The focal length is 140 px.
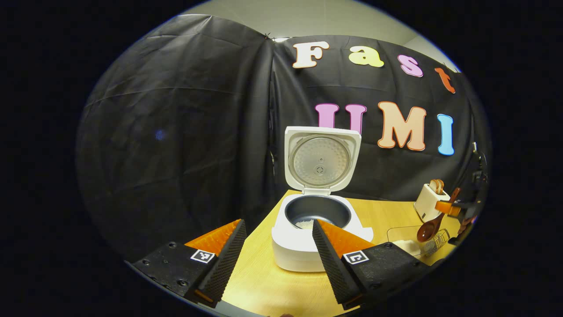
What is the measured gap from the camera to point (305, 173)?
0.439 metres

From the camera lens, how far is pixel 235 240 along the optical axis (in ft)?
0.325

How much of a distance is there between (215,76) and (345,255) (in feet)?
2.396

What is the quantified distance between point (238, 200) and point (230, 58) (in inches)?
34.86

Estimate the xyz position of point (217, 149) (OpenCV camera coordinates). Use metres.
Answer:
(-0.277, -0.059, 0.576)

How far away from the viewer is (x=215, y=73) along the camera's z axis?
0.466 meters

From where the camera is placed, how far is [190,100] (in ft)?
1.369

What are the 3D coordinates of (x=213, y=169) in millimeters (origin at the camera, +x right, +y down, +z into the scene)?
(-294, 40, 569)

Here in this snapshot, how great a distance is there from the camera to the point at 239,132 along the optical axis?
26.87 inches

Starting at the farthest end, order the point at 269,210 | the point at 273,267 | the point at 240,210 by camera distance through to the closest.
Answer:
1. the point at 269,210
2. the point at 240,210
3. the point at 273,267

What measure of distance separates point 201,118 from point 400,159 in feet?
3.267

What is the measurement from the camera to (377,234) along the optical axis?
14.56 inches

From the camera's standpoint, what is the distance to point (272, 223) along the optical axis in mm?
478

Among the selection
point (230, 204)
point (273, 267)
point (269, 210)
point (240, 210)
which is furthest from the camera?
point (269, 210)

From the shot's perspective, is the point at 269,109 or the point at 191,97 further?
the point at 269,109

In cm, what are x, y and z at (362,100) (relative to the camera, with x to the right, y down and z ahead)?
(44.6, -37.9, 60.8)

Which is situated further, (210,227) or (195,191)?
(210,227)

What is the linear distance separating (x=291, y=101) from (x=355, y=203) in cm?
75.2

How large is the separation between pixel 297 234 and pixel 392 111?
30.91 inches

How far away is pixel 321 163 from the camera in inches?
16.28

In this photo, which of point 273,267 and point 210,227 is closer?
point 273,267

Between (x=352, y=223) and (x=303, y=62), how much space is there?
1.018m

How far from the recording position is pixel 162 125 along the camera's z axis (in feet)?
1.141
